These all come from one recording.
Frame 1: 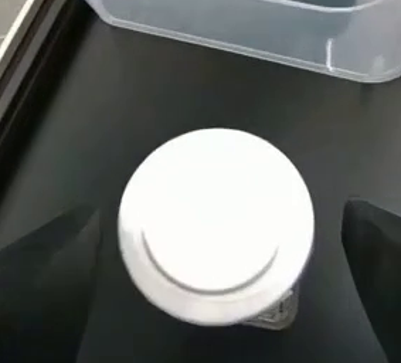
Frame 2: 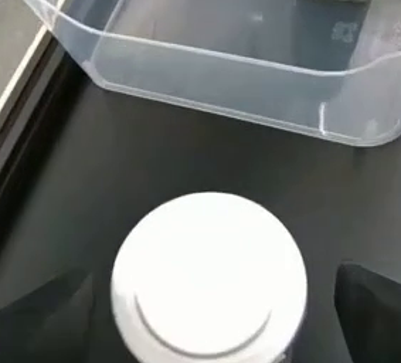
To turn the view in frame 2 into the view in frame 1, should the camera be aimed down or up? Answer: down
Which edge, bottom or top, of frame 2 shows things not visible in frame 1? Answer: top
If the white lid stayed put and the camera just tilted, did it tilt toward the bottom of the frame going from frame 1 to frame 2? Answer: no
